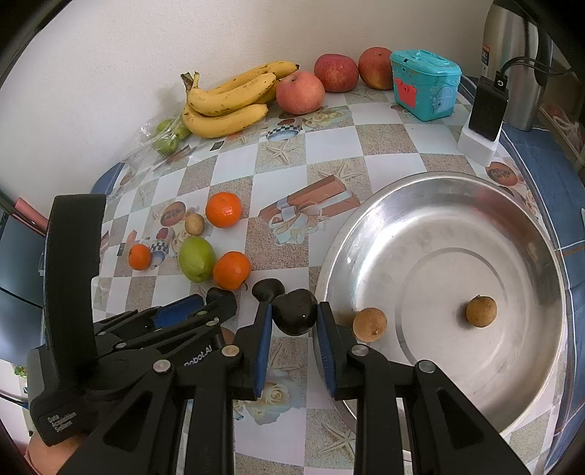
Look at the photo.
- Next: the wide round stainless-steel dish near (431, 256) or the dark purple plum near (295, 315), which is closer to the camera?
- The dark purple plum
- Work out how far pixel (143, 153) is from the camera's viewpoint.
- 36.2cm
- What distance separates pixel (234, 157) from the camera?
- 28.8cm
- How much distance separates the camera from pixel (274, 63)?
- 26.9cm
